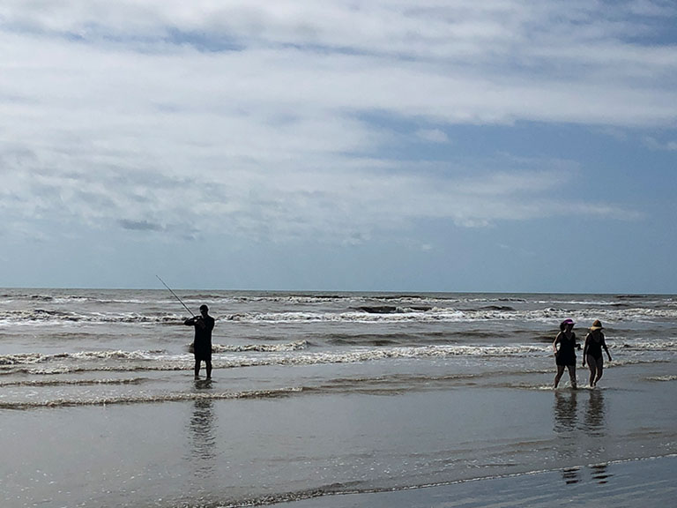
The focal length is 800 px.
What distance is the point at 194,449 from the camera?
9942 mm

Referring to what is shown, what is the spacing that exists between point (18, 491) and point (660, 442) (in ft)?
26.2

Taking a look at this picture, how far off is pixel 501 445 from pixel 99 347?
16.8m

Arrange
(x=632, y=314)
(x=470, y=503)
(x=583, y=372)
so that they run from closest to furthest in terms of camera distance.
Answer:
(x=470, y=503) < (x=583, y=372) < (x=632, y=314)

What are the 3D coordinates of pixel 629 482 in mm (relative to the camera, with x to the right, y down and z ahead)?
(3060, 2404, 8273)

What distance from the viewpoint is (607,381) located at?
17472mm

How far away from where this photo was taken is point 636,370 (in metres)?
19.9

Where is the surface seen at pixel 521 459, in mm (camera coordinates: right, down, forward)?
(2207, 2474, 9538)

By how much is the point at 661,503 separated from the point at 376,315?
1573 inches

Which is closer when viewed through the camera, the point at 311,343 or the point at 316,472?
the point at 316,472

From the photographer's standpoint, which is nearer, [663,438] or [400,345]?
[663,438]

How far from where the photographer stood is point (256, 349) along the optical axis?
24.4 m

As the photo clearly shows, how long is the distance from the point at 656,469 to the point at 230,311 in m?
40.4

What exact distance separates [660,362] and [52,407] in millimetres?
16344

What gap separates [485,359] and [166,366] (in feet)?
28.8

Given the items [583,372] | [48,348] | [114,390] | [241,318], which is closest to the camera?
[114,390]

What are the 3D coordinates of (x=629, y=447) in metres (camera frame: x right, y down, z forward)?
(3.81, 2.53, 10.29)

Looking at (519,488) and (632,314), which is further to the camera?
(632,314)

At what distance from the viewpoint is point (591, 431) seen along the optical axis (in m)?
11.3

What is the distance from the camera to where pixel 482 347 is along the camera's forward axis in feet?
86.8

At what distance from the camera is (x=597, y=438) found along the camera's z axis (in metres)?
10.8

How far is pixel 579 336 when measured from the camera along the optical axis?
111ft

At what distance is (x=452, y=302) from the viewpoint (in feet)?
244
